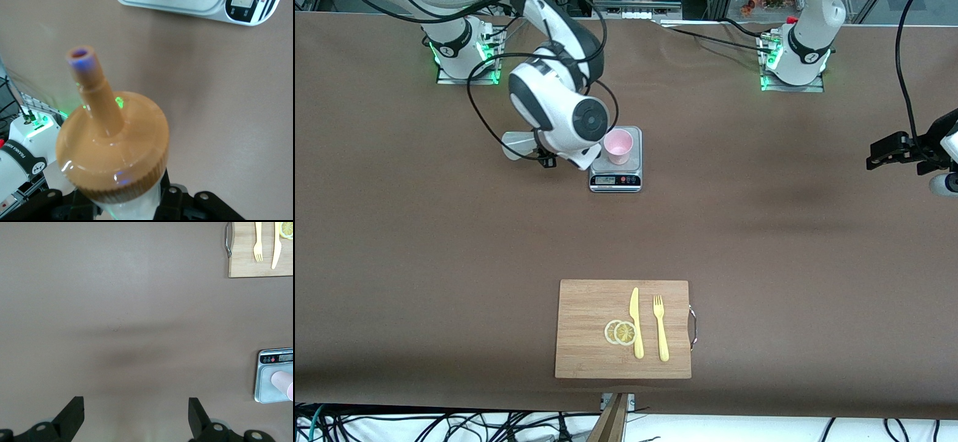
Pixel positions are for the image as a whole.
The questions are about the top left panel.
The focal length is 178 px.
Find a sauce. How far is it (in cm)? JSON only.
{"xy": [112, 146], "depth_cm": 8.4}
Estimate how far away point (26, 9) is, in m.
0.38
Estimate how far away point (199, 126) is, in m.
0.33
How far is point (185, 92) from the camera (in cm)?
30.5
